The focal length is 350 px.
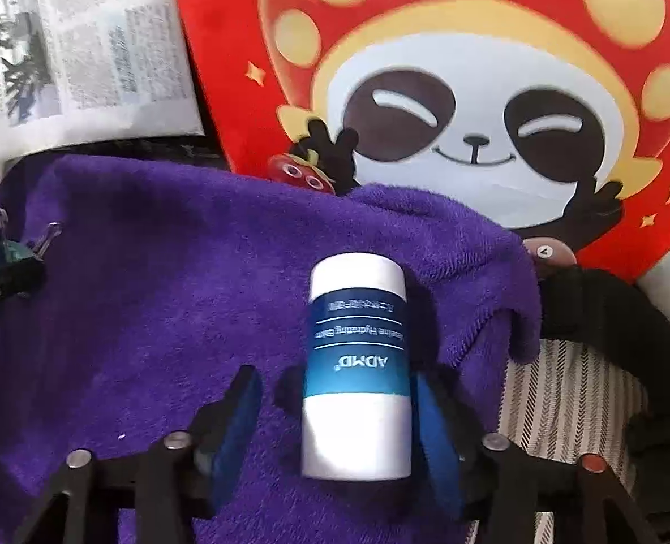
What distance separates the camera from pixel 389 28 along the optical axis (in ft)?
0.275

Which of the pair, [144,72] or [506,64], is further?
[144,72]

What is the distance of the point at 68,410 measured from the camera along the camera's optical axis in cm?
11.9

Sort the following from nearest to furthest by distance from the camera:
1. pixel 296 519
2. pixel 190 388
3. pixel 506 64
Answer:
1. pixel 506 64
2. pixel 296 519
3. pixel 190 388

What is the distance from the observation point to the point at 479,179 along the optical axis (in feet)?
0.382

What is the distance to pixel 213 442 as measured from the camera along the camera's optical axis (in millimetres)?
70

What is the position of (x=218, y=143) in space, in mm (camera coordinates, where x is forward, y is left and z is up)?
(153, 56, 62)

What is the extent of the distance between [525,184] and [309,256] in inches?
3.56

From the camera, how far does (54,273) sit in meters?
0.157

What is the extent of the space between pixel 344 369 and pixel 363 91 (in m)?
0.089

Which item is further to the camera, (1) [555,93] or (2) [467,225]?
(2) [467,225]

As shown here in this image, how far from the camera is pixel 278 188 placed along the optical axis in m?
0.137

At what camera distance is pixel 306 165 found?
5.53 inches

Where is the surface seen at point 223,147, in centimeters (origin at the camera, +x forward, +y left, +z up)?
(15.2, 5.3, 6.0)

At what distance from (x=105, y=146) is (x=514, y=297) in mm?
210

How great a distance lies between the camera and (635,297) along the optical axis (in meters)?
0.120

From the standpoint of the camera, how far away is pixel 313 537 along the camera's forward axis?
9.9 cm

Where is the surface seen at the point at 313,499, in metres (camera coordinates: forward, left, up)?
(0.106, 0.008, -0.082)

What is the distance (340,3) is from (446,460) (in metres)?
0.127

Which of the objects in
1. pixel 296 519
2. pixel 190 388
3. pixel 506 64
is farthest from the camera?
pixel 190 388

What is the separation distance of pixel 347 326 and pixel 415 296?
0.037 meters

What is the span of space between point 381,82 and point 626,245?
0.415ft

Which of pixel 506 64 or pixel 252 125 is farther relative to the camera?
pixel 252 125
